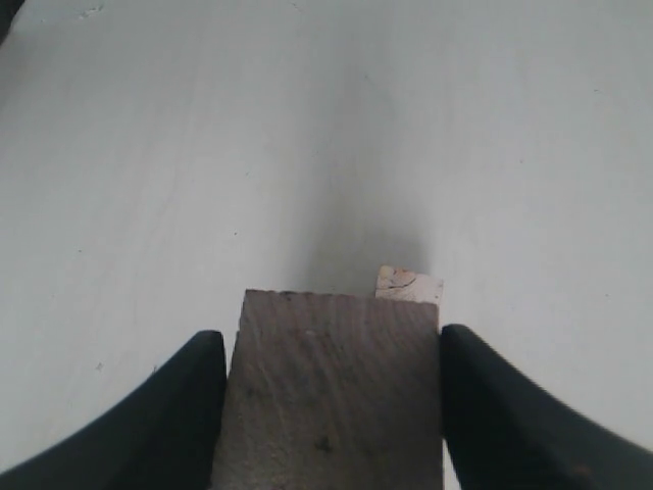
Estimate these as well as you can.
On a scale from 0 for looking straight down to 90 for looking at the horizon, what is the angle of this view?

around 31°

